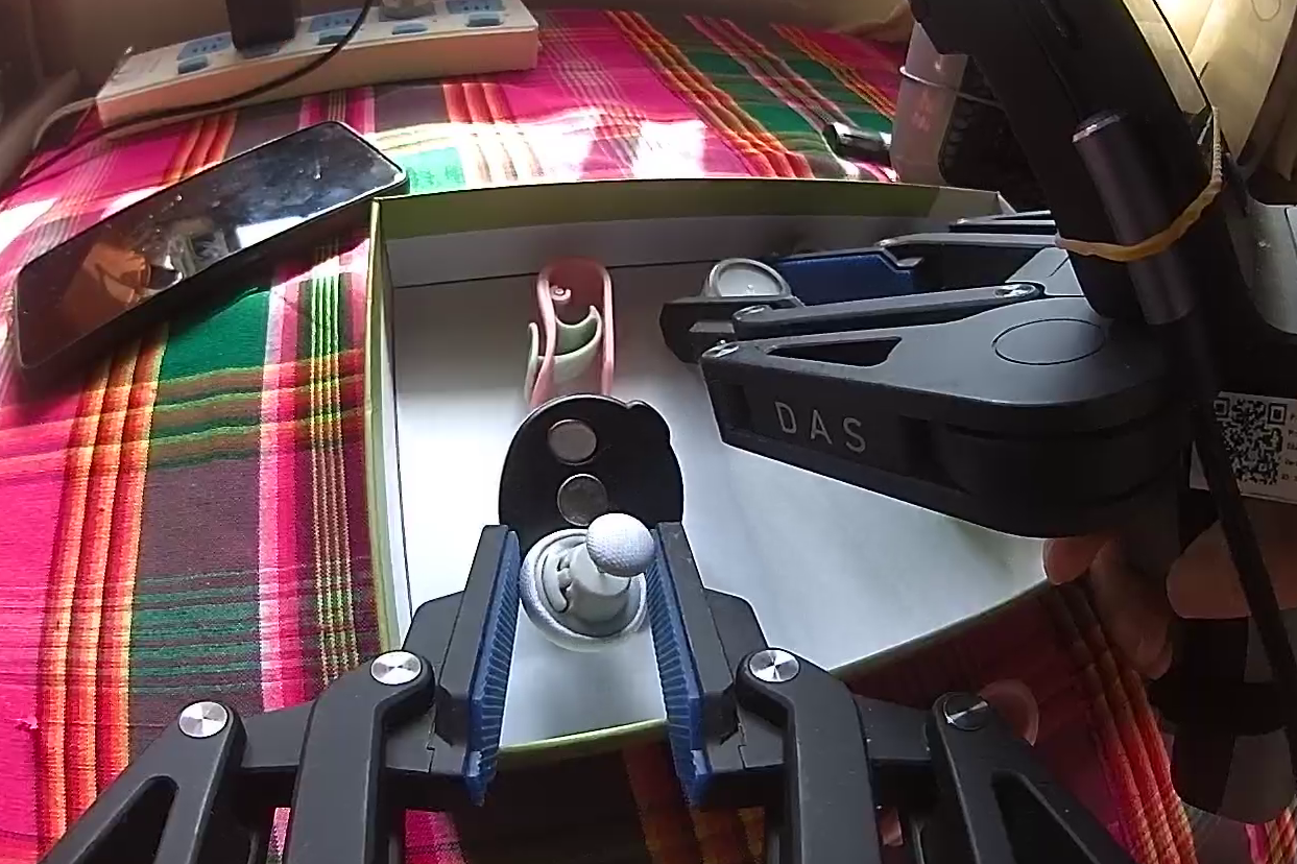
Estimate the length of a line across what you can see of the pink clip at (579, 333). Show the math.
Real span ≈ 2.2 cm
Edges: (529, 333), (613, 333)
Span in the image = 613 - 529 = 84 px
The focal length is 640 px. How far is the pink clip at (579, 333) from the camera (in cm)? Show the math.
Depth = focal length × real span / span in the image = 640 × 2.2 / 84 = 16.8 cm
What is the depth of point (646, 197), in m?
0.19
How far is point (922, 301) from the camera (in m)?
0.10
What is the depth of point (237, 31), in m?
0.28
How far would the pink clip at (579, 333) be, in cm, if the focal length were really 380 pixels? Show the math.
Depth = focal length × real span / span in the image = 380 × 2.2 / 84 = 10.0 cm
